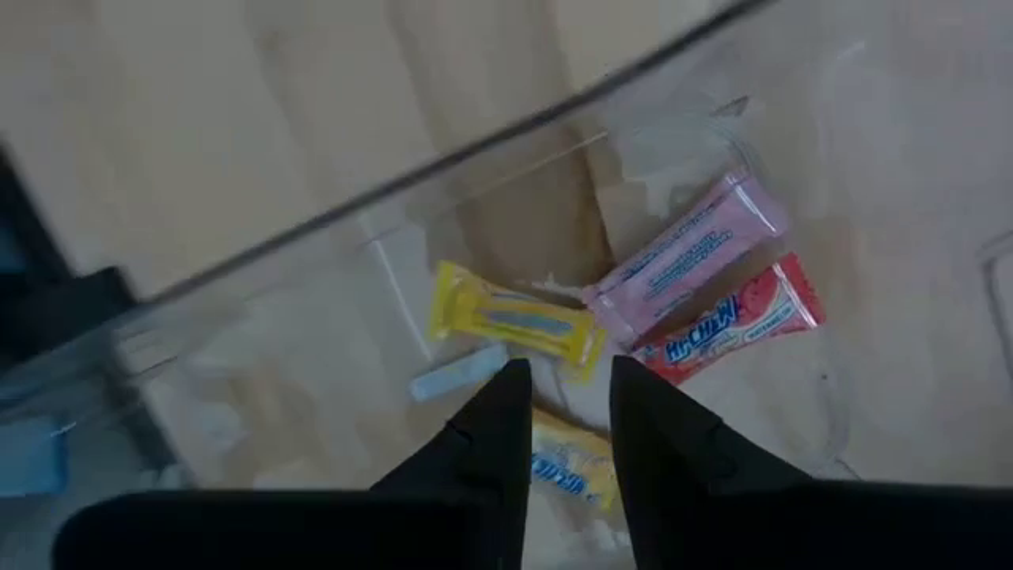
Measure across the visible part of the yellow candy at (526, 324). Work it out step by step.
True span ~ 5.7 cm
Endpoints: (435, 298), (602, 346)
Span in the image = sqrt((602 - 435)**2 + (346 - 298)**2) = 174 px
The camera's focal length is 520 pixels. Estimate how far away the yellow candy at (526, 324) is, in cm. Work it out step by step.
Depth = focal length * true span / span in the image = 520 * 5.7 / 174 = 17.0 cm
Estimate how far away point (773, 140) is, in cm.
15.9
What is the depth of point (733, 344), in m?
0.16
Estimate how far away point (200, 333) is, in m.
0.20
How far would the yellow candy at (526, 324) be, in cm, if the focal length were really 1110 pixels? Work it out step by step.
Depth = focal length * true span / span in the image = 1110 * 5.7 / 174 = 36.4 cm
